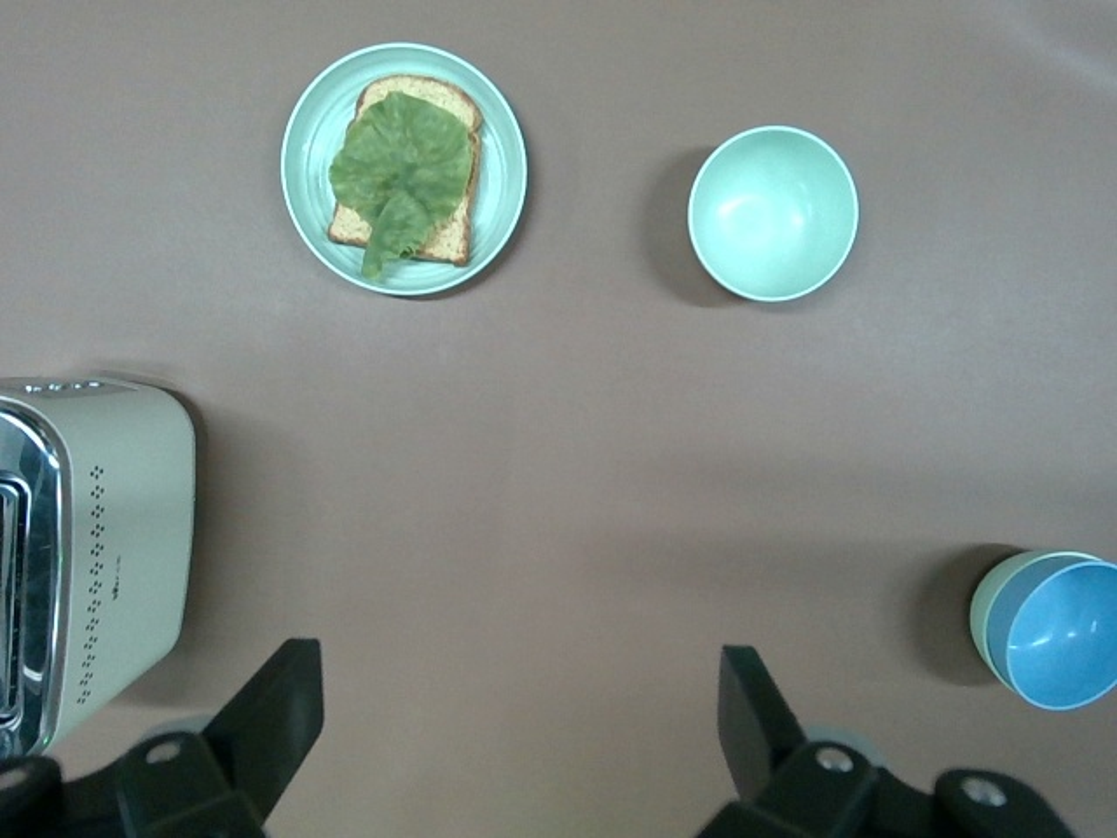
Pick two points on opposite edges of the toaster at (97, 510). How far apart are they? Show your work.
Physical size ≈ 24.5 cm
Opposite edges: (97, 377), (97, 709)
Size in the image = 709 - 377 = 332 px
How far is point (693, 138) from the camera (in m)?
0.574
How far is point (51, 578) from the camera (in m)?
0.421
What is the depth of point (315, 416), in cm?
59.1
